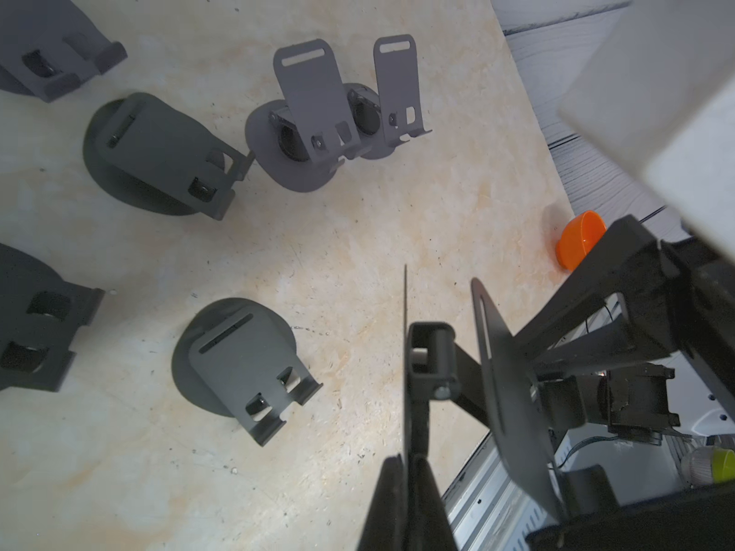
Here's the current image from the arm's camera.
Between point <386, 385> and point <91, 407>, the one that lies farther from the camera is point <386, 385>.
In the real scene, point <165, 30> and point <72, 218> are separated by 15.9 centimetres, point to point.
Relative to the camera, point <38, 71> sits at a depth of 21.5 centimetres.
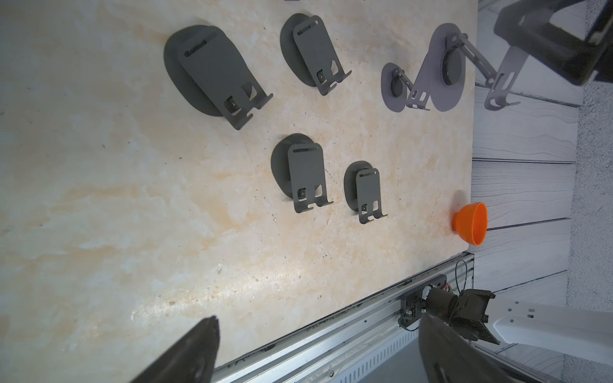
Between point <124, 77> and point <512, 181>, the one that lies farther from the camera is point <512, 181>.
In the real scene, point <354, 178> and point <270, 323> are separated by 24.5 centimetres, point to point.
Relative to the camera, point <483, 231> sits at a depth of 59.3 centimetres.
